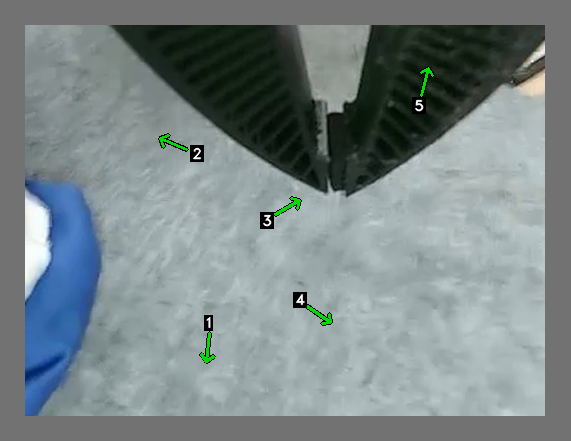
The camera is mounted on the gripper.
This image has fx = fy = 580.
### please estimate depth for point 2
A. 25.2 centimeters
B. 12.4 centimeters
A. 25.2 centimeters

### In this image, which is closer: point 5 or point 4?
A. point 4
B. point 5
B. point 5

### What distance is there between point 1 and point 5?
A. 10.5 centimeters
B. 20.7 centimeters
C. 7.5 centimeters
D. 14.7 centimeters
D. 14.7 centimeters

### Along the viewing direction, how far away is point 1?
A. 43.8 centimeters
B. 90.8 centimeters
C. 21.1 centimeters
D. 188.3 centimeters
C. 21.1 centimeters

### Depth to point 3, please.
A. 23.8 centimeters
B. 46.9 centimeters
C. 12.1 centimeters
A. 23.8 centimeters

